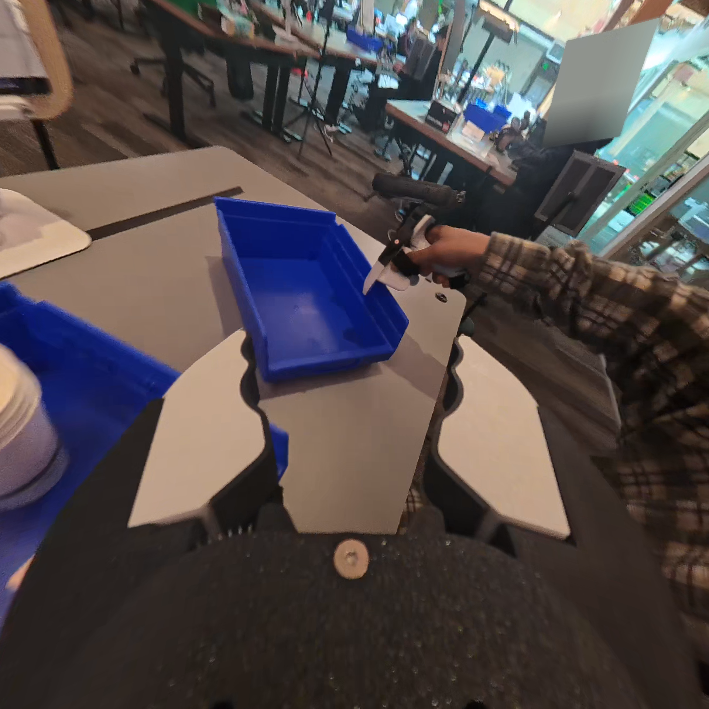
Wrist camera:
Looking at this photo, what's the depth of the point at (204, 406)? -> 0.08 m
Which has the larger distance to the camera, the point at (4, 489) or the point at (701, 109)? -> the point at (701, 109)
distance from camera to the point at (666, 254)? -> 3.26 m
Which is the far one, the point at (534, 449) or the point at (401, 75)? -> the point at (401, 75)
How far into the scene is the point at (664, 235), counting from the camera? -> 3.25 m
